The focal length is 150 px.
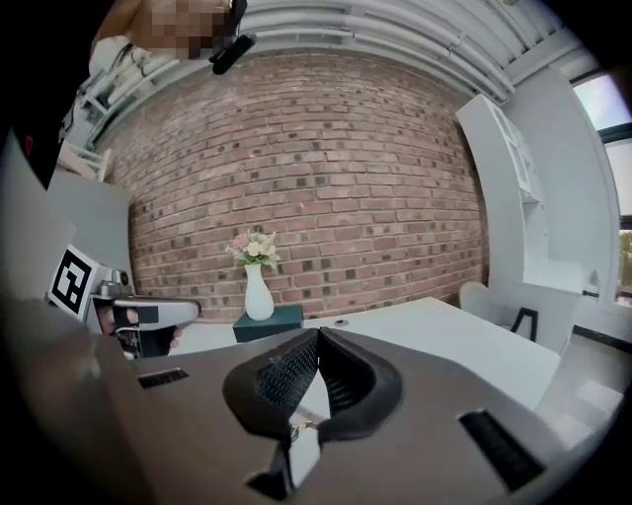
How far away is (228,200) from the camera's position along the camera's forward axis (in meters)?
0.585

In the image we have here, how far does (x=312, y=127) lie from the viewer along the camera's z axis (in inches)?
23.37

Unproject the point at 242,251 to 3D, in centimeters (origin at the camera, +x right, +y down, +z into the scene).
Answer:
(-25.0, -1.1, 45.8)

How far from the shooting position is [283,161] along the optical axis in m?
0.594

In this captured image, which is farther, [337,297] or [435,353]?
[337,297]

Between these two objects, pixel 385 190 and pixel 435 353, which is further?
pixel 385 190

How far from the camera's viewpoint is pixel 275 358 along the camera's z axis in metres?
0.064

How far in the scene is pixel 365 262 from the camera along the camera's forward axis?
645mm

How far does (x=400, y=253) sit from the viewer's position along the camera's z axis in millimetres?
657

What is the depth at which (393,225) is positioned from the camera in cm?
64.7

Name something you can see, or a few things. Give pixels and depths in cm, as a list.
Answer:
- brick wall (326, 179): 61.3 cm

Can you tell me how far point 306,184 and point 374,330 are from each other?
2.103 ft

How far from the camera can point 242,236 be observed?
47.0cm

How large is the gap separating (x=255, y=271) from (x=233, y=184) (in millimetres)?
414

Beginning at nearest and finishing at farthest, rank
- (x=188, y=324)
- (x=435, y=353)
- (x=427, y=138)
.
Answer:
(x=435, y=353) < (x=188, y=324) < (x=427, y=138)

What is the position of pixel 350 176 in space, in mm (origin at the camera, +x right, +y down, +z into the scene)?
(143, -355, 620)

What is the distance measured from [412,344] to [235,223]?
31.42 inches

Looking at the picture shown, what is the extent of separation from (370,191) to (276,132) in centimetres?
53.1
